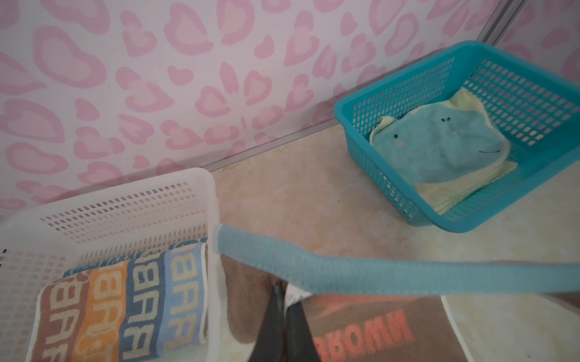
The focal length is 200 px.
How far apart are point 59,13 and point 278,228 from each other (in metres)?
0.393

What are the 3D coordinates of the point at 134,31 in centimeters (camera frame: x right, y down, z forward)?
(-19.8, -18.7, 27.1)

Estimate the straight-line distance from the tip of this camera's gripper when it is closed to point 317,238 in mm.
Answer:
275

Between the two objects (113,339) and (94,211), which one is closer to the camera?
(113,339)

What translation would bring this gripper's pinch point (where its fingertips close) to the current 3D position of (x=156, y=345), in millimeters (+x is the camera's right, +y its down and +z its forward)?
(-168, 155, 176)

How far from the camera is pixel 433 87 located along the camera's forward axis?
44.4 cm

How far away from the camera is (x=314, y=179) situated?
16.43 inches

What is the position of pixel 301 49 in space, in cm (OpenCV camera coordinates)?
(3.4, -21.9, 36.4)

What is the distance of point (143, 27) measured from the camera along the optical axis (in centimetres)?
27.1

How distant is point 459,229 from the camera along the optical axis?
0.797ft

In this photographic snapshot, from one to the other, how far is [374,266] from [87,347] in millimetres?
410

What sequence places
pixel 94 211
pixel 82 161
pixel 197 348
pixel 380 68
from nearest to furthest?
pixel 197 348, pixel 94 211, pixel 82 161, pixel 380 68

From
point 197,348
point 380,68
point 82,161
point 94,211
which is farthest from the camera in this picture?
point 380,68

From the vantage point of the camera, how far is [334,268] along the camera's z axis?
83mm

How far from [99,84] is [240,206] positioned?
28.1cm

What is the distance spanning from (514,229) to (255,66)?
50.5cm

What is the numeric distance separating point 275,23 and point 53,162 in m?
0.447

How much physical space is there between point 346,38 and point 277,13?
0.141 metres

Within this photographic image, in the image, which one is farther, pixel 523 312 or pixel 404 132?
pixel 404 132

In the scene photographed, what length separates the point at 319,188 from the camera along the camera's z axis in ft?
1.331

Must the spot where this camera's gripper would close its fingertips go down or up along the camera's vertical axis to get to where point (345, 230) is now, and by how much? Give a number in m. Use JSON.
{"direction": "down", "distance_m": 0.033}

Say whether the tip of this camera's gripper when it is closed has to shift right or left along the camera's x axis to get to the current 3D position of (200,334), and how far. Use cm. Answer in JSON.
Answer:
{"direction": "left", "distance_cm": 10.9}

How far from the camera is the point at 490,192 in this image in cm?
30.8

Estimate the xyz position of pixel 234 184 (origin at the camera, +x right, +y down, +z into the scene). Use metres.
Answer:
(-0.104, 0.008, 0.433)

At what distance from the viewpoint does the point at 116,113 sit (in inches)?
13.32

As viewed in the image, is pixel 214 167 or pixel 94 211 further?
pixel 214 167

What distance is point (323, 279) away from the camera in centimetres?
8.2
